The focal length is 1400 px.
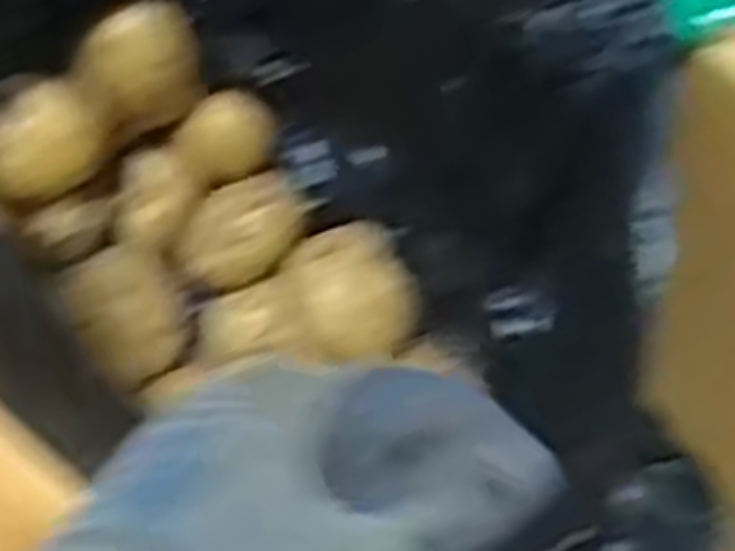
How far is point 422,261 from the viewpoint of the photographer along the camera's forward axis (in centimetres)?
80.4

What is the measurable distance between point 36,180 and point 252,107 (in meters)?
0.131

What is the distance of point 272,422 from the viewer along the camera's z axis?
0.311 m

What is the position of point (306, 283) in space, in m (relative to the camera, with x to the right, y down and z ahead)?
(-0.036, 0.005, 0.804)

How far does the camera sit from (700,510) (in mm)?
755

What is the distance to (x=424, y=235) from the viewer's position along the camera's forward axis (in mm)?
792

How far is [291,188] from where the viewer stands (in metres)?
0.817

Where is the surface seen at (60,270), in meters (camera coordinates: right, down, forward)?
(-0.179, -0.003, 0.800)

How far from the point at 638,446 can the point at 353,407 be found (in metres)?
0.457

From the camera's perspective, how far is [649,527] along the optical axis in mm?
724

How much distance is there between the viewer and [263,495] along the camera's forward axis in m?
0.295

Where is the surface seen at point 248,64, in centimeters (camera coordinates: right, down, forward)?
(-6.6, -11.4, 76.1)

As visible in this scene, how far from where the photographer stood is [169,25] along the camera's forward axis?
74.6cm

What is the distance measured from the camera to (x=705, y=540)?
0.722 m
